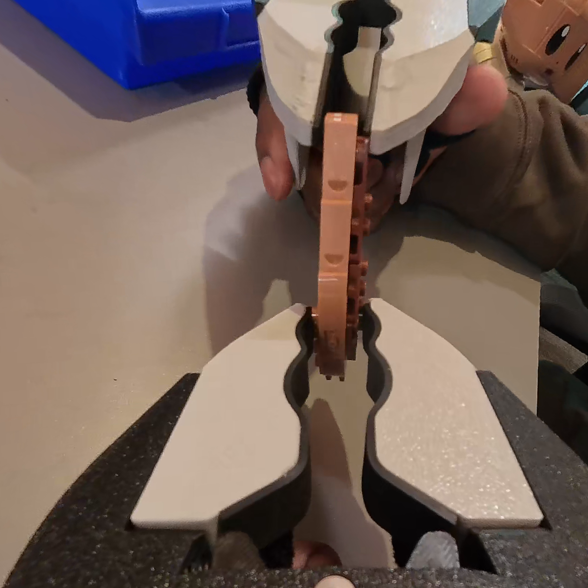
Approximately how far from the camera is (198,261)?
0.203 m

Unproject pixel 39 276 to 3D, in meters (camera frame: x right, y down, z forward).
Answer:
(-0.101, -0.005, 0.174)

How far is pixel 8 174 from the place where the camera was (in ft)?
0.658

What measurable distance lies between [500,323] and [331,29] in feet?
0.663

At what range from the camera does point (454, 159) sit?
26.0cm

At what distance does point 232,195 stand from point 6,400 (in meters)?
0.148

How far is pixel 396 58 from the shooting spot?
0.107 meters

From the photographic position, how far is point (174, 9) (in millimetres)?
234

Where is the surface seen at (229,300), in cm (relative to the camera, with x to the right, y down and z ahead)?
(-2.9, 0.5, 19.4)

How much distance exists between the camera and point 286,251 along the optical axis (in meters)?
0.225

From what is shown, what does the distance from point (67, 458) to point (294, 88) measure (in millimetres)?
136

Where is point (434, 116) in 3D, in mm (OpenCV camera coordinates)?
(41, -50, 114)

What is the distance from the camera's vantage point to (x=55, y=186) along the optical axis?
20.5 cm

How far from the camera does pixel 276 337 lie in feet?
0.355

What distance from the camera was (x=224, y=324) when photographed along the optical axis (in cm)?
18.5
